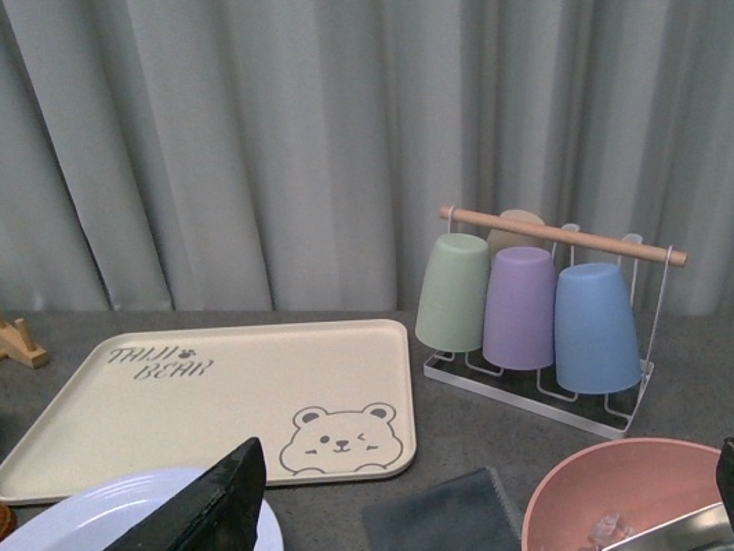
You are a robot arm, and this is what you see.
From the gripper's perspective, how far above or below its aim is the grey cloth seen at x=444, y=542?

Down: 11.4 inches.

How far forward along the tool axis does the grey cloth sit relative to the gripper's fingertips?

8.4 inches.

